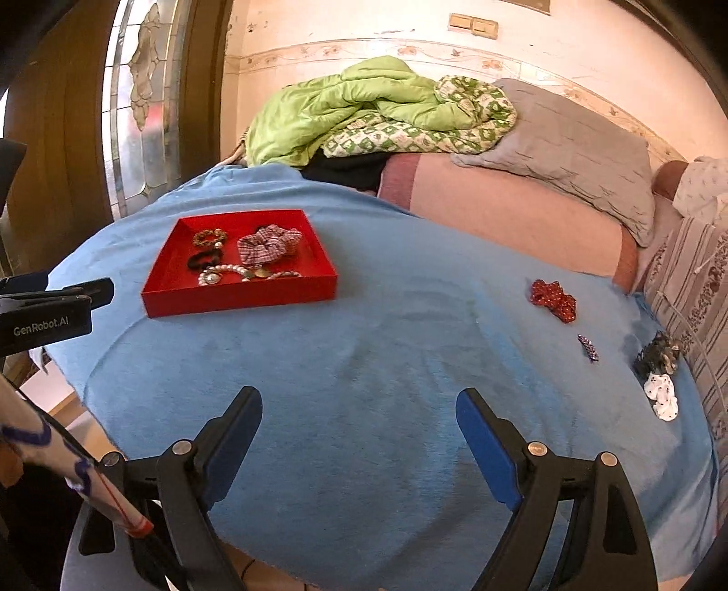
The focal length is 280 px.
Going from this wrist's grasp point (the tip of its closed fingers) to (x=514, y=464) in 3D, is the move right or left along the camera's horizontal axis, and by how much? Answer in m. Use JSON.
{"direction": "right", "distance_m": 0.043}

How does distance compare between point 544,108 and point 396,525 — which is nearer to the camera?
point 396,525

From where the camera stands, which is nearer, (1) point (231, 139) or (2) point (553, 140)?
(2) point (553, 140)

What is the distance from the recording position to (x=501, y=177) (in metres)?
0.592

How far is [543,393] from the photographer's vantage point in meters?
0.249

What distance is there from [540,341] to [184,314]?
17.96 inches

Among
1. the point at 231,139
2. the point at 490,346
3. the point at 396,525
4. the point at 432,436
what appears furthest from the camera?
the point at 231,139

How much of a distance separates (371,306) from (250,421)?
0.846 ft

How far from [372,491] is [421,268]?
1.136ft

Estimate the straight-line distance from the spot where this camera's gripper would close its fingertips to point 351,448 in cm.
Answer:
9.1

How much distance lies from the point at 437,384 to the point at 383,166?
675 millimetres

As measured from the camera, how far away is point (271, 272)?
36.9cm

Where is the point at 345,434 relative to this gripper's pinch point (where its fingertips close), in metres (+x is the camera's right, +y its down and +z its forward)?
(-0.012, 0.057, 0.072)

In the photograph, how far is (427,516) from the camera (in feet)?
0.499

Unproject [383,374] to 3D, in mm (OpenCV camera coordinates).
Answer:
(23, 57, 256)

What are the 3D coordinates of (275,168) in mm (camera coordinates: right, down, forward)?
(-242, -422, 709)

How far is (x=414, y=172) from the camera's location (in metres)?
0.659

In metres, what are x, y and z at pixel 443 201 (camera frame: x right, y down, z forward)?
(0.218, -0.288, 0.655)

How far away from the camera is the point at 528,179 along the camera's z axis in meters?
0.574

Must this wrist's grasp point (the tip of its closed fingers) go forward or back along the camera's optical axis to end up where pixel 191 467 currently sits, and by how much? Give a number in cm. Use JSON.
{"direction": "back", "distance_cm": 6.9}

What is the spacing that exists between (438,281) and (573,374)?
24.2cm

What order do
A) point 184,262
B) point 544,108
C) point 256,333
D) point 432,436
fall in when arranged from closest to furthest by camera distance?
1. point 432,436
2. point 256,333
3. point 184,262
4. point 544,108

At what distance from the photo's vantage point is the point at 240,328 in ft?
0.920

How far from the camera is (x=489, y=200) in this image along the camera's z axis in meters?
0.612

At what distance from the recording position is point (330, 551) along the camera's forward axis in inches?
5.10

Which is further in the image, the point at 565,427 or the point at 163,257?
the point at 163,257

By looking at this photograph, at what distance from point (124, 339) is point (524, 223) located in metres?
0.821
